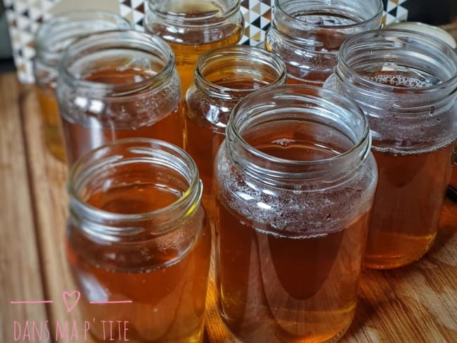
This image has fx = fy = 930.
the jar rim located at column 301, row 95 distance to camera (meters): 0.46
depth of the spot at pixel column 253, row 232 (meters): 0.43
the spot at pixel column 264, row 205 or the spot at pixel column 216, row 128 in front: spot at pixel column 264, row 205
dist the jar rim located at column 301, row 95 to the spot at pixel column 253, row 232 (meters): 0.07
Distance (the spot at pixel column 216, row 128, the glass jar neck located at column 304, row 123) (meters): 0.05
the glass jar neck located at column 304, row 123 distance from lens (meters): 0.47
